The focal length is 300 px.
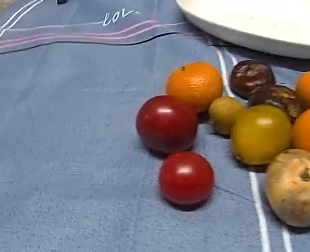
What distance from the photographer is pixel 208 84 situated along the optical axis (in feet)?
0.687

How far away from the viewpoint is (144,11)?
413mm

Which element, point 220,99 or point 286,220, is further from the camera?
point 220,99

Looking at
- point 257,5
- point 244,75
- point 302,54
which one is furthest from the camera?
point 257,5

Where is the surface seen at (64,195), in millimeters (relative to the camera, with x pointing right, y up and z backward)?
(-58, -42, -176)

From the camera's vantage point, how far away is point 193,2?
1.298ft

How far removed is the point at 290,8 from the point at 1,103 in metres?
0.437

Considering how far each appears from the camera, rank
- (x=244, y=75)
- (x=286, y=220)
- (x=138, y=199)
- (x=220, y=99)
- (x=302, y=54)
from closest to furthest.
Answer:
(x=286, y=220), (x=138, y=199), (x=220, y=99), (x=244, y=75), (x=302, y=54)

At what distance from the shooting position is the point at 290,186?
0.143m

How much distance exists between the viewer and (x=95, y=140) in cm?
21.3

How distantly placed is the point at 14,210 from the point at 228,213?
13.3 cm

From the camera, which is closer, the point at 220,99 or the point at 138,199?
the point at 138,199

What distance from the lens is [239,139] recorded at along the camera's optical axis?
0.178m

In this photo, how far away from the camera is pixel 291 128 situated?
0.583 ft

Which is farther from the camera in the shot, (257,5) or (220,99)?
(257,5)

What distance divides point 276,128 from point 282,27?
263 mm

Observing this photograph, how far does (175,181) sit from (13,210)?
0.348ft

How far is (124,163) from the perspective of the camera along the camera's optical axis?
0.194m

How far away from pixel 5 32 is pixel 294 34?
41.2 cm

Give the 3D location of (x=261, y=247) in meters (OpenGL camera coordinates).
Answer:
(0.058, -0.064, -0.141)

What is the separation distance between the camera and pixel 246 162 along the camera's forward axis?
0.181 meters

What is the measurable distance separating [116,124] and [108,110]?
0.77 inches

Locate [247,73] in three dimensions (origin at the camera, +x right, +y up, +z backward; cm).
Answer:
(8.0, 4.7, -24.7)
